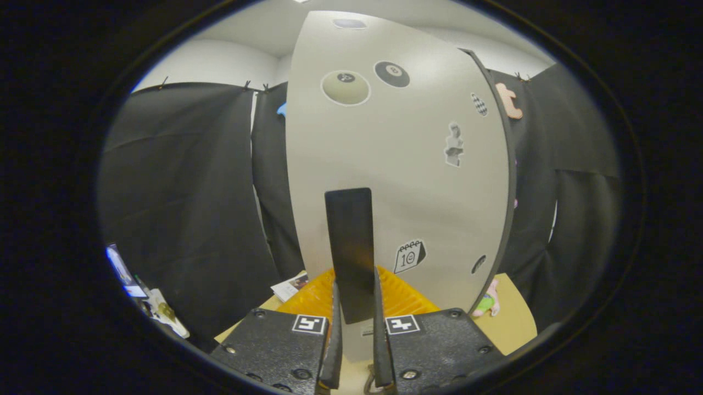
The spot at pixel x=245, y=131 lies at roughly 88.3 centimetres from the camera.
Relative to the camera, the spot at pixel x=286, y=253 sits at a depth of 102.2 centimetres.
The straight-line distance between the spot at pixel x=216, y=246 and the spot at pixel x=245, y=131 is 82.0 centimetres.
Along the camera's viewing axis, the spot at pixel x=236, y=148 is 85.8 centimetres out.
